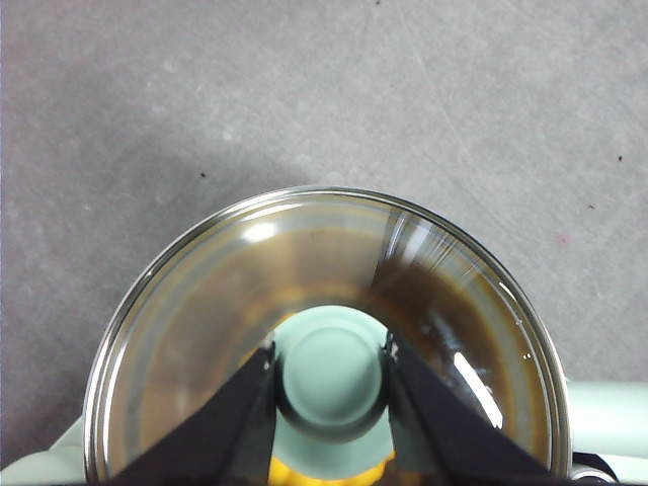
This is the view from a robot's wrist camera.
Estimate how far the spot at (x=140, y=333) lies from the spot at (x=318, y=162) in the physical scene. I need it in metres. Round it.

About 0.23 metres

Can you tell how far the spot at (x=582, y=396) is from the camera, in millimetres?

About 189 millimetres

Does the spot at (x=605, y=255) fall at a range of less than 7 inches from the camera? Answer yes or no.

No

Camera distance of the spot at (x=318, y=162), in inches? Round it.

About 14 inches

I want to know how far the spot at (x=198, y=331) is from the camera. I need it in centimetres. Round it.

About 17 centimetres

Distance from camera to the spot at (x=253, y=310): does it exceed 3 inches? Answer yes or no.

Yes

